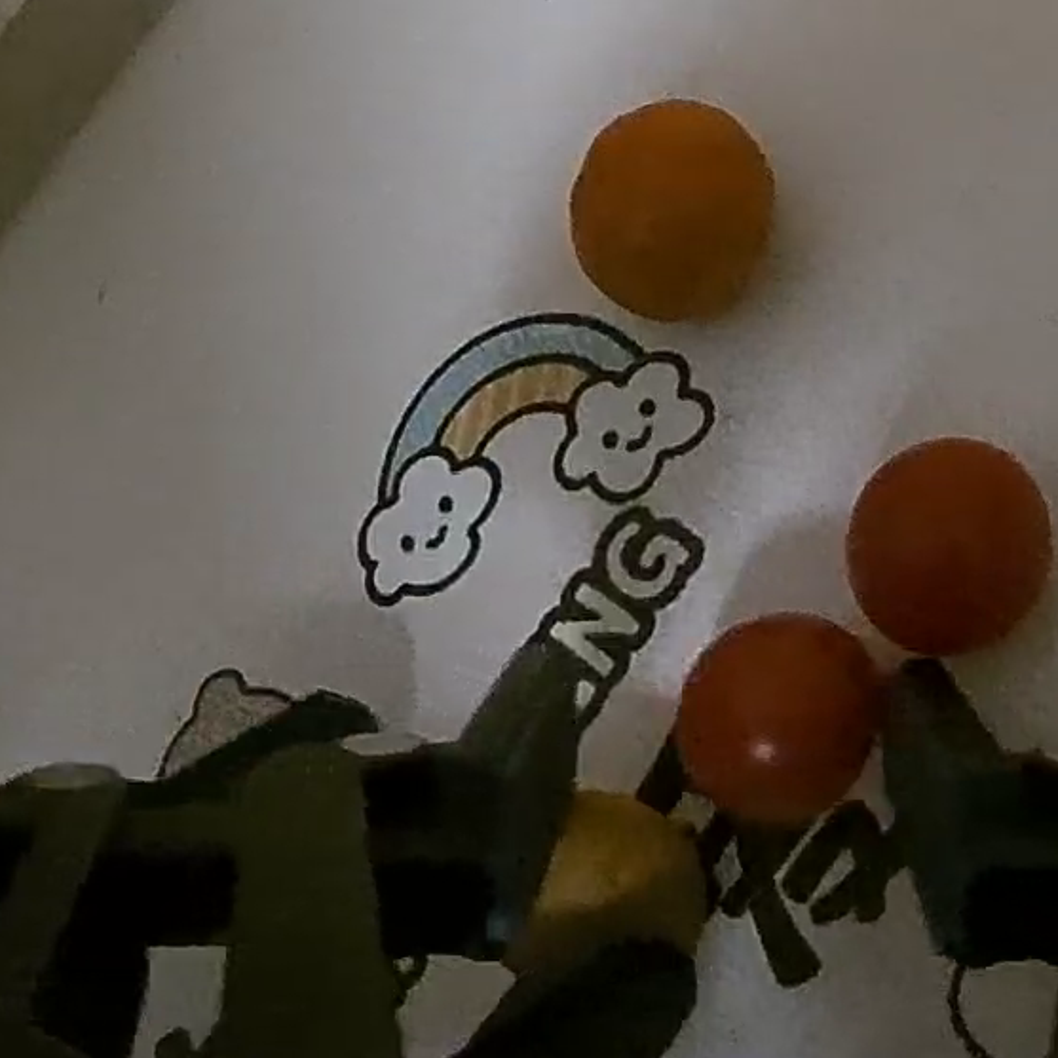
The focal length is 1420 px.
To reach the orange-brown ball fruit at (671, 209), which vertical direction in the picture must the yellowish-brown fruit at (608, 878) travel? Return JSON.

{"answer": "up"}

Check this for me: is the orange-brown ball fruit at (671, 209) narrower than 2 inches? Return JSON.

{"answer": true}

